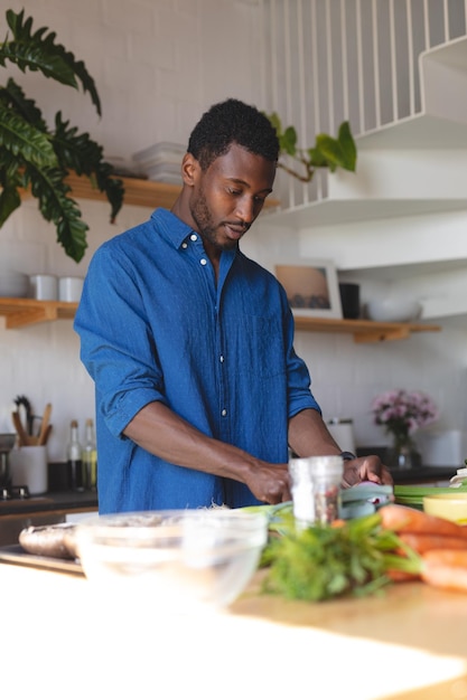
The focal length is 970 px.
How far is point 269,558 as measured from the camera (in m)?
1.21

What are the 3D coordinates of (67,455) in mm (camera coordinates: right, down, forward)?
(-655, 418, 3818)

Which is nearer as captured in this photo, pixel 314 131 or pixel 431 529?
pixel 431 529

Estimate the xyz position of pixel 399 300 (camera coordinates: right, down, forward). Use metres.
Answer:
(0.83, -0.25, 4.83)

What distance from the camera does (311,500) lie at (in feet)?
4.01

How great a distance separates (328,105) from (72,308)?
1962 mm

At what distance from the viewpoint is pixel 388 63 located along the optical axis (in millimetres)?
5090

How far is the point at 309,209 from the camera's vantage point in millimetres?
4492

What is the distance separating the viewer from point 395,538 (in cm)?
112

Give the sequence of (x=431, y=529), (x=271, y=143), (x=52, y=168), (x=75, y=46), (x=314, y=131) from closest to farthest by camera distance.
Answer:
(x=431, y=529), (x=271, y=143), (x=52, y=168), (x=75, y=46), (x=314, y=131)

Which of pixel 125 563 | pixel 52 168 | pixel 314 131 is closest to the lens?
pixel 125 563

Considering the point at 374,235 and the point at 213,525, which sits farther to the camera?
the point at 374,235

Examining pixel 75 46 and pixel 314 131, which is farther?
pixel 314 131

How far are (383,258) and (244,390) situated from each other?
108 inches

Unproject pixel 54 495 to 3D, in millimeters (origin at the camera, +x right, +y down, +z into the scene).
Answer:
(-668, 544, 3598)

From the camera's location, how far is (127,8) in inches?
170

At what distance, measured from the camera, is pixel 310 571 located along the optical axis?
103 centimetres

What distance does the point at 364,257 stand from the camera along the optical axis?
15.7ft

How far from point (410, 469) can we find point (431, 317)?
893 mm

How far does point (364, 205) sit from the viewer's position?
448cm

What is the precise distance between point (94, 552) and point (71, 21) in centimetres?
350

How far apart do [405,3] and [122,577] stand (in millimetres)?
4431

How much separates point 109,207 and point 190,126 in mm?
651
